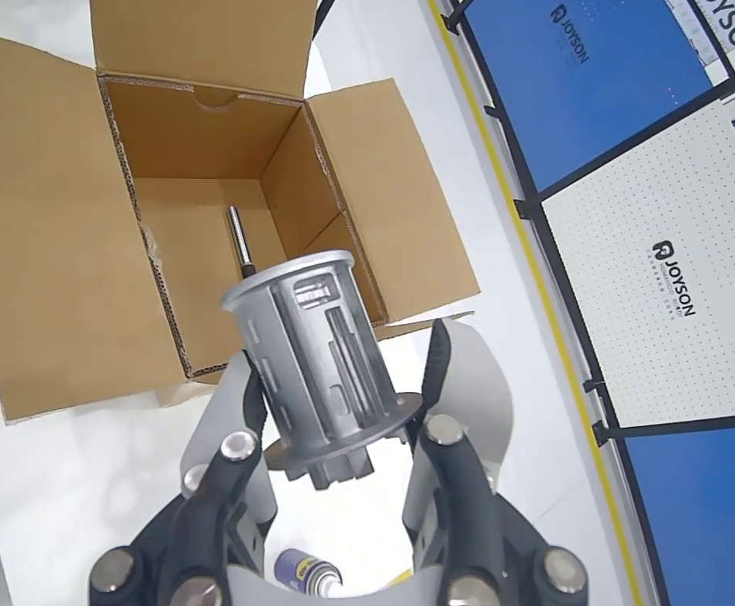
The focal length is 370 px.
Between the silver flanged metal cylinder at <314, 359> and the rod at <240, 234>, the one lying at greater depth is the rod.
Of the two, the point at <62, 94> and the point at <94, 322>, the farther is the point at <62, 94>.
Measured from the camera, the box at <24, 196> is 254 millimetres away.
